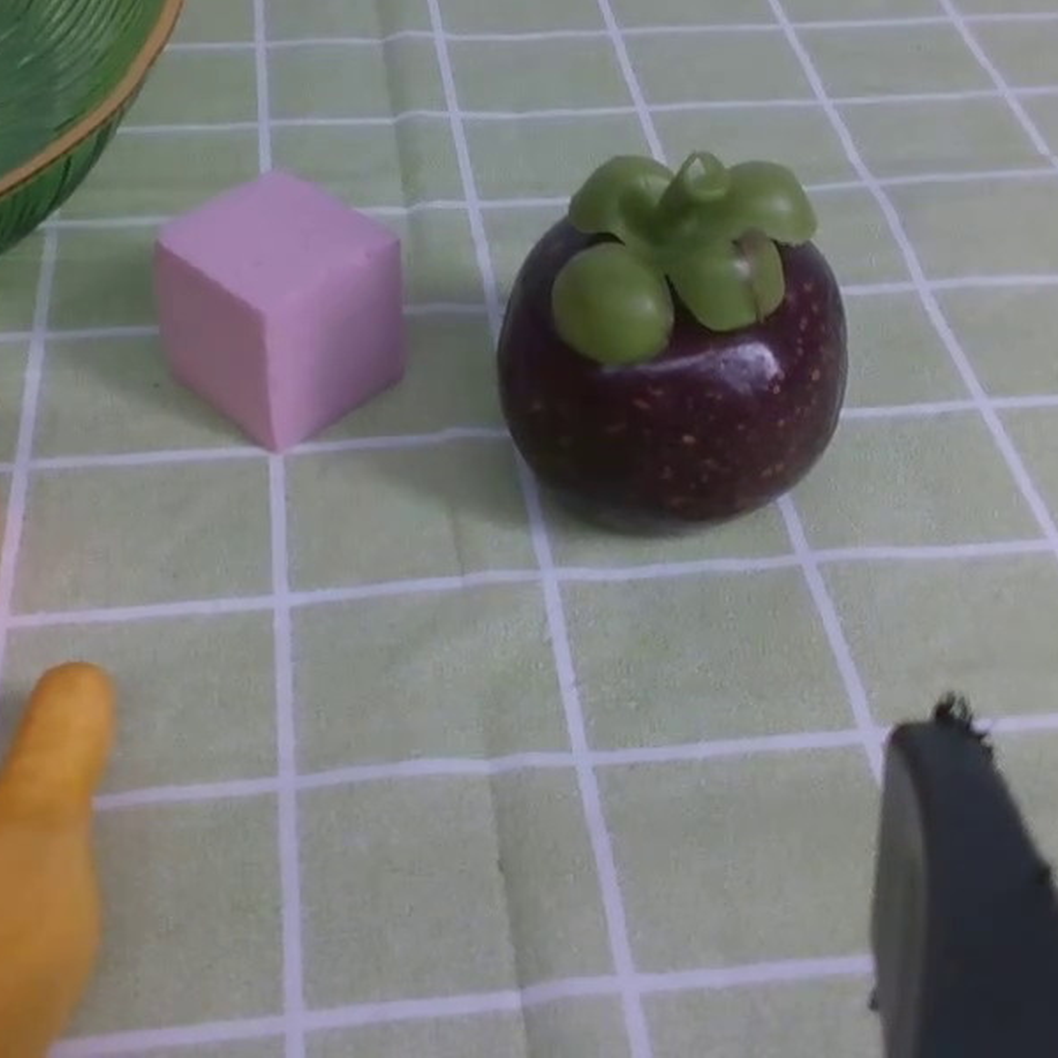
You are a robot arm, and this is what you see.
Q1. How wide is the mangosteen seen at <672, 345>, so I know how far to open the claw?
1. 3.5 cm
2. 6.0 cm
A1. 2

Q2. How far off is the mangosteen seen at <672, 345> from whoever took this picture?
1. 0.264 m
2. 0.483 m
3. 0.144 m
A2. 1

